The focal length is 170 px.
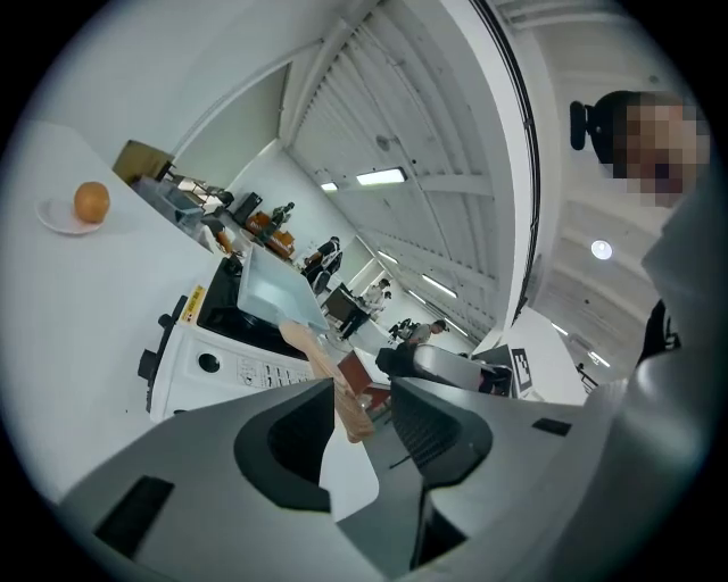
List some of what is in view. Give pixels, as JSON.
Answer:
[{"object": "pan", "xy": [273, 294]}, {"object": "handle", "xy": [323, 367]}]

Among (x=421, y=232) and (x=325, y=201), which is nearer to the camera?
(x=421, y=232)

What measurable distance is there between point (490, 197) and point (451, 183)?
1.577 feet

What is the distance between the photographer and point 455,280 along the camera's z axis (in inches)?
153.96

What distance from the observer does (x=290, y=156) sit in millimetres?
4469

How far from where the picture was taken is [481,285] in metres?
3.073

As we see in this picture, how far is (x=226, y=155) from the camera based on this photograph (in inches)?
86.31

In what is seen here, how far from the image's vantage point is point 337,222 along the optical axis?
20.501ft

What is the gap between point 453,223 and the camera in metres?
2.441

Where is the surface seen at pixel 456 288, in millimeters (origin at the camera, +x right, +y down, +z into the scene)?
(2486, -49, 4298)

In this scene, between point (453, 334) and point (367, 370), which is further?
point (453, 334)

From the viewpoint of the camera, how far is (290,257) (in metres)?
5.966

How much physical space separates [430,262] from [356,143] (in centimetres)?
311.2

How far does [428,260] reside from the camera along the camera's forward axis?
4249mm

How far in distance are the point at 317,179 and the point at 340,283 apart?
3822 millimetres

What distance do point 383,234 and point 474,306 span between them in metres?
3.446

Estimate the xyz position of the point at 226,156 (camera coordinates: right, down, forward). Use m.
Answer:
(-2.614, -2.549, 2.217)

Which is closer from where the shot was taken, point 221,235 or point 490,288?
point 221,235
